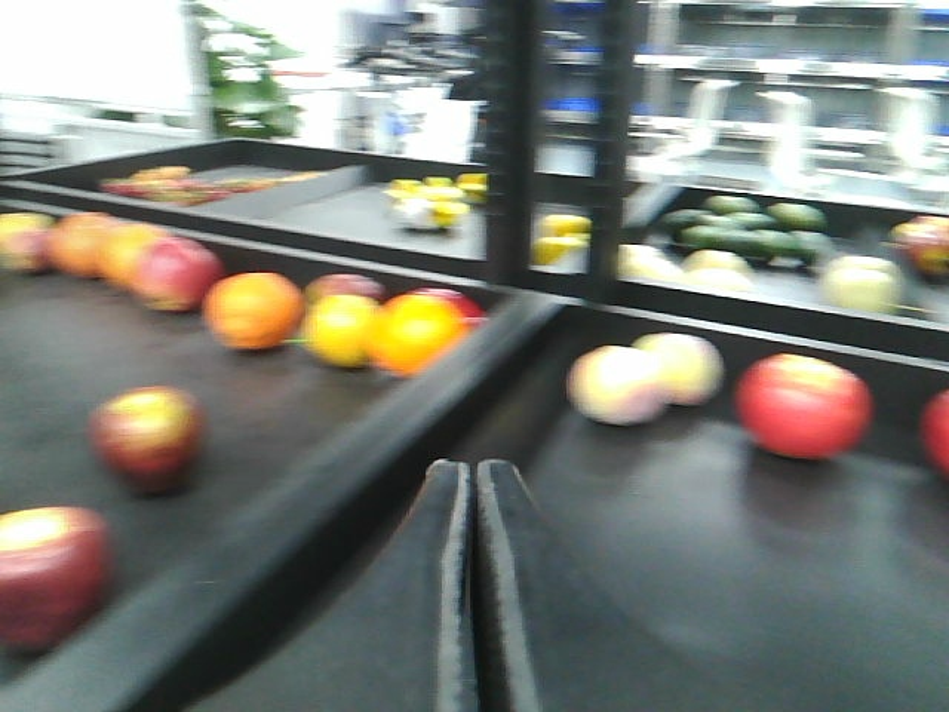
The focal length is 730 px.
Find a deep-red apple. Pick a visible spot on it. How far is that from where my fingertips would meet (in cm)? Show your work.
Where the fingertips would meet: at (472, 519), depth ≈ 12.0 cm
Deep-red apple: at (54, 548), depth ≈ 43.1 cm
Forward = object depth - fingertip depth = 43.1 - 12.0 = 31.1 cm
Right of the fingertips ≈ -24.3 cm
Down from the fingertips ≈ 9.3 cm
Straight-line distance = √(forward² + right² + down²) = √(31.1² + (-24.3)² + 9.3²) = 40.5 cm
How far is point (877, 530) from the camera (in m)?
0.591
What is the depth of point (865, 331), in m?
0.845
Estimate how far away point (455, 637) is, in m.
0.075
